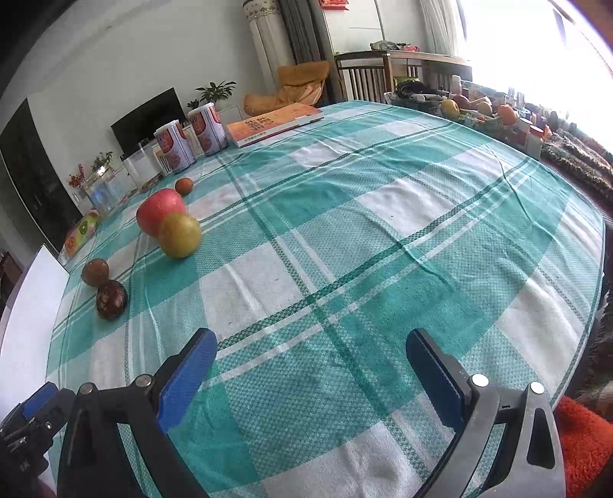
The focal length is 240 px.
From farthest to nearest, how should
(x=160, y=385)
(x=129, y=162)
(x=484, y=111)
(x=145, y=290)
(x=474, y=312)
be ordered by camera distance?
(x=484, y=111) → (x=129, y=162) → (x=145, y=290) → (x=474, y=312) → (x=160, y=385)

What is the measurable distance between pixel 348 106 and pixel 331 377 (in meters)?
0.639

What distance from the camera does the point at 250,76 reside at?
207.5 centimetres

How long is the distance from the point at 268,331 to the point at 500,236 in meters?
0.209

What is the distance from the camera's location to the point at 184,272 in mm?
214

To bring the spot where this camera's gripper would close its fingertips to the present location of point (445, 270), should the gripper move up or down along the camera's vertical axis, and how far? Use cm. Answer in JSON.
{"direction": "up", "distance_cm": 3.2}

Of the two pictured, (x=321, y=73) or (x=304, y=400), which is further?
(x=321, y=73)

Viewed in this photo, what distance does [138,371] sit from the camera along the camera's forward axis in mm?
145

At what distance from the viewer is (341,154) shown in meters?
0.310

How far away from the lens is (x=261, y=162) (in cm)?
34.9

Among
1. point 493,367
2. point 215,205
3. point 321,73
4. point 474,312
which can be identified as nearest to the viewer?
point 493,367

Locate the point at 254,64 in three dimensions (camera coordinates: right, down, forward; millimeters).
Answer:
(-656, -2355, 1989)

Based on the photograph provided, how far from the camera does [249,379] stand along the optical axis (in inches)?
5.23

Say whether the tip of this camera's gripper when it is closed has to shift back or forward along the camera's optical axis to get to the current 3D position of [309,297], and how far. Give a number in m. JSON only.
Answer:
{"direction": "forward", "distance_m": 0.037}

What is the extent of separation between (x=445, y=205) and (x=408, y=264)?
0.293 ft

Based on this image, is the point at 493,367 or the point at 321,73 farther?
the point at 321,73

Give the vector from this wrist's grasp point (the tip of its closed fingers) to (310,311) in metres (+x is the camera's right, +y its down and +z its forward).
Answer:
(-0.001, -0.004, 0.029)

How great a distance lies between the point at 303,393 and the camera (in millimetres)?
121

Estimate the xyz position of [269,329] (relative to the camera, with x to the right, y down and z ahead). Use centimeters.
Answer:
(-2.7, 4.4, 15.5)

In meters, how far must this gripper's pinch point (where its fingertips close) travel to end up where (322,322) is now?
0.022

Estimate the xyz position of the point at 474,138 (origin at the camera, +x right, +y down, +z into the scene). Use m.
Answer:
(0.289, -0.220, 0.296)

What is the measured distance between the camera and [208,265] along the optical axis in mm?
212

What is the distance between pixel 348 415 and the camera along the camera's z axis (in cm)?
10.8

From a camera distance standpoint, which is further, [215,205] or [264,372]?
[215,205]

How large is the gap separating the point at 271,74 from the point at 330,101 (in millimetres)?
755

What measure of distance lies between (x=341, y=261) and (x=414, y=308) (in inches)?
2.64

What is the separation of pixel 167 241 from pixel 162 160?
15.36 inches
